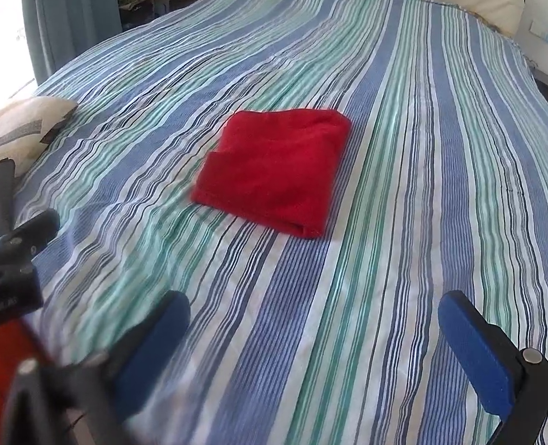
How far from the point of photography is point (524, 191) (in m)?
0.413

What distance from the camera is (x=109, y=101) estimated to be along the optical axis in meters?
0.593

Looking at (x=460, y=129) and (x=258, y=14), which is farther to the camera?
(x=258, y=14)

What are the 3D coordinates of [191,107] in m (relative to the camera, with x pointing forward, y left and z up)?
(0.551, 0.172, 0.228)

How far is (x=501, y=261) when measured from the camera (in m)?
0.335

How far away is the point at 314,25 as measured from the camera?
99.4 centimetres

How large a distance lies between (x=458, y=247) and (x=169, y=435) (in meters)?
0.422

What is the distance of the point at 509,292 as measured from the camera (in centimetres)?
30.5

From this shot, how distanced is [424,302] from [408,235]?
0.322 feet

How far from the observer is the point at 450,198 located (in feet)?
1.340

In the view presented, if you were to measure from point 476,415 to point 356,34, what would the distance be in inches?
47.55

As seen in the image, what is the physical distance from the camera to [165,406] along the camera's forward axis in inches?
9.31

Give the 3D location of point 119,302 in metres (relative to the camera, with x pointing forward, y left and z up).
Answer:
(0.301, 0.180, -0.092)

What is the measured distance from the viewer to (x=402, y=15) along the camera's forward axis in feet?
3.446

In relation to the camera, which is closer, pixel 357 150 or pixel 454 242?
pixel 454 242

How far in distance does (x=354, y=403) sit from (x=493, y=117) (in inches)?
30.08

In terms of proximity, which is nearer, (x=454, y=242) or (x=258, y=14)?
(x=454, y=242)

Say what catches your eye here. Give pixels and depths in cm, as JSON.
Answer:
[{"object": "striped bedspread", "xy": [428, 190], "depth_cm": 41.8}, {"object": "red garment", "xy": [277, 168], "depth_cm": 41.9}]
